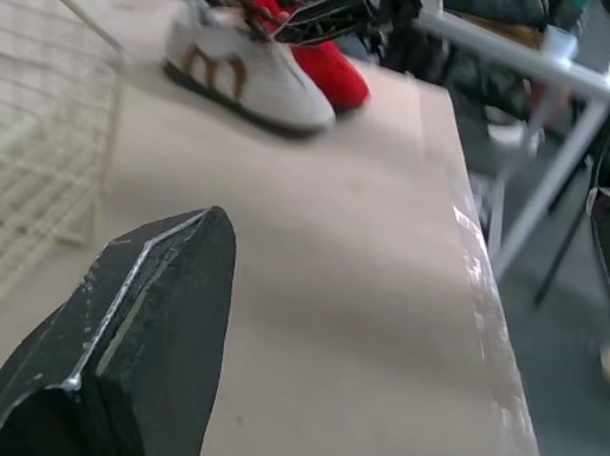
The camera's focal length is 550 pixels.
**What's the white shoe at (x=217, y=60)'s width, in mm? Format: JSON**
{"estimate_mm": 62}

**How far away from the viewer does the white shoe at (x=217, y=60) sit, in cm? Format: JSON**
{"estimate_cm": 43.9}

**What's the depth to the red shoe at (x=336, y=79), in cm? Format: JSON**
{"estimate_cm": 50.6}

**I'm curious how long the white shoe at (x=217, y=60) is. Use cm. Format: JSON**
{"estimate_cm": 14.6}

